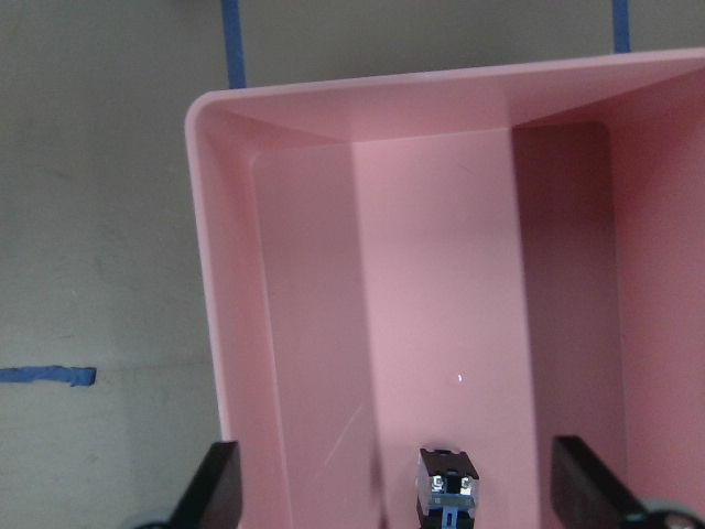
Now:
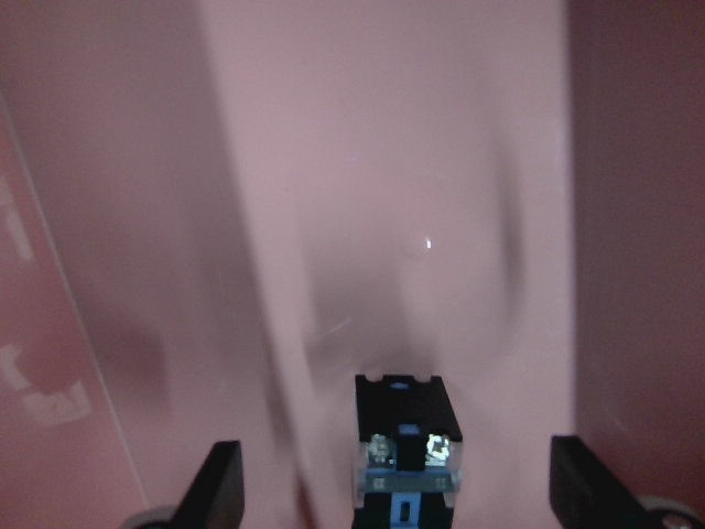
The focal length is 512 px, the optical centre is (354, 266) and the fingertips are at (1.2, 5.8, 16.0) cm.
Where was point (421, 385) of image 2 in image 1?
[455, 455]
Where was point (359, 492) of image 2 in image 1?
[426, 506]
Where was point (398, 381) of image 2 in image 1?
[442, 453]
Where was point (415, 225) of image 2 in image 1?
[454, 368]
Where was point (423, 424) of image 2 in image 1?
[459, 470]
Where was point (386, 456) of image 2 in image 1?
[441, 486]
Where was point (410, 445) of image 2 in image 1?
[453, 480]
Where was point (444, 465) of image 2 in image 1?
[470, 494]
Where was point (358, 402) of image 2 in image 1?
[424, 461]
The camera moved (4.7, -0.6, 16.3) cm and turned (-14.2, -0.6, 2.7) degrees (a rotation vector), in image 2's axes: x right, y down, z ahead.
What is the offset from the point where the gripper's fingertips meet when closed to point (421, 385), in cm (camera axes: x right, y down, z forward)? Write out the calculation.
Match in image 1: (455, 455)
Lens distortion: small
Without the rotation = (455, 455) rotated by (14.2, 0.6, -2.7) degrees = (460, 316)
Shift in y = 316 - 385 = -69 px
Pixels from centre = 316 - 266 = 50 px
Depth = (focal length * move down - pixels from centre * move ahead) / shift = (512 * (-0.6) - 50 * 16.3) / (-69) = (-307.2 - 815) / (-69) = -1122.2 / (-69) = 16.3 cm
Right of the camera = (x - centre x) * depth / focal length = (421 - 354) * 16.3 / 512 = 2.1 cm
Down from the camera = (y - centre y) * depth / focal length = (385 - 266) * 16.3 / 512 = 3.8 cm
From the fingertips = (right, down, depth) - fingertips = (2.1, 3.8, 16.3) - (1.2, 5.8, 16.0) = (0.9, -2.0, 0.3) cm
Would closing now pinch that exact spot? no
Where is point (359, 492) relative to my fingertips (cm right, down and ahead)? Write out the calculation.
Match in image 1: (426, 506)
Lens distortion: small
Without the rotation = (426, 506) rotated by (14.2, 0.6, -2.7) degrees = (433, 362)
Shift in y = 362 - 492 = -130 px
Pixels from centre = 362 - 266 = 96 px
Depth = (focal length * move down - pixels from centre * move ahead) / shift = (512 * (-0.6) - 96 * 16.3) / (-130) = (-307.2 - 1564.8) / (-130) = -1872 / (-130) = 14.4 cm
Right of the camera = (x - centre x) * depth / focal length = (359 - 354) * 14.4 / 512 = 0.1 cm
Down from the camera = (y - centre y) * depth / focal length = (492 - 266) * 14.4 / 512 = 6.4 cm
From the fingertips = (right, down, depth) - fingertips = (0.1, 6.4, 14.4) - (1.2, 5.8, 16.0) = (-1.1, 0.6, -1.6) cm
Would closing now pinch that exact spot? yes
